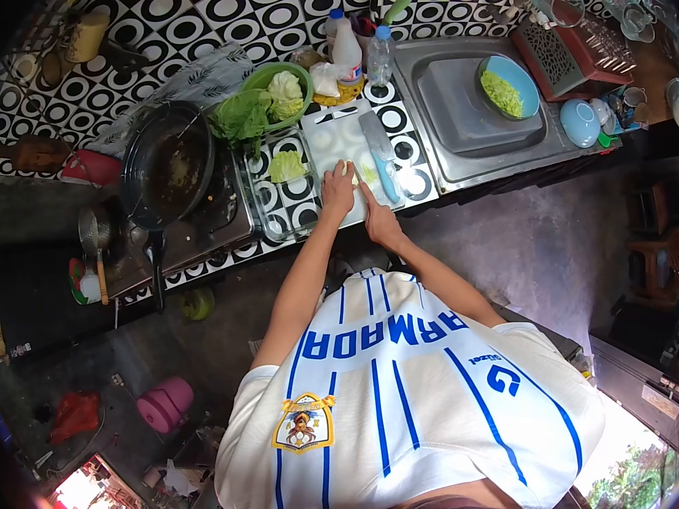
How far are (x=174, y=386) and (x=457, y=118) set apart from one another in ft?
7.334

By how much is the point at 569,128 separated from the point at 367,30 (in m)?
0.768

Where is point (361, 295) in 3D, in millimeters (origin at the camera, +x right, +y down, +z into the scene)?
(39, 75, 469)

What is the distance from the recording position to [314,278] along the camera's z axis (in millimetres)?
475

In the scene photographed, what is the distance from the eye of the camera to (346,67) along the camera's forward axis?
20.15 inches

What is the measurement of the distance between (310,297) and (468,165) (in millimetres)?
568

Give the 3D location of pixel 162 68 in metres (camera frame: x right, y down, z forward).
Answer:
(-0.457, -0.457, 0.412)

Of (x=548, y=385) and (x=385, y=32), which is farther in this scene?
(x=385, y=32)

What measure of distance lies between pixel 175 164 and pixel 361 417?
0.680m

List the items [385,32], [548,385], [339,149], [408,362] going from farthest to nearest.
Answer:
[339,149]
[385,32]
[408,362]
[548,385]

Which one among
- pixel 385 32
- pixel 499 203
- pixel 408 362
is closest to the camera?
pixel 408 362

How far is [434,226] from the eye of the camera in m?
1.484

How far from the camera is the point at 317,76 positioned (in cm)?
56.1

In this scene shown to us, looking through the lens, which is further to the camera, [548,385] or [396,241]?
[396,241]

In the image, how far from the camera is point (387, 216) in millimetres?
593

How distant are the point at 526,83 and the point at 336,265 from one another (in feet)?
4.165

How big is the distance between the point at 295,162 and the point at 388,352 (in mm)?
553

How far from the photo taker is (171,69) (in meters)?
0.432

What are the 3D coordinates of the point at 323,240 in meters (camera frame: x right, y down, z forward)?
(-0.031, -0.027, 0.510)

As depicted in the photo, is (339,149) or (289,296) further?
(339,149)

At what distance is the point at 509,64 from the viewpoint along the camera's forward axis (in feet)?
1.557

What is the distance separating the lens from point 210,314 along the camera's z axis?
1.559m

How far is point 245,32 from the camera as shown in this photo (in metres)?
0.420
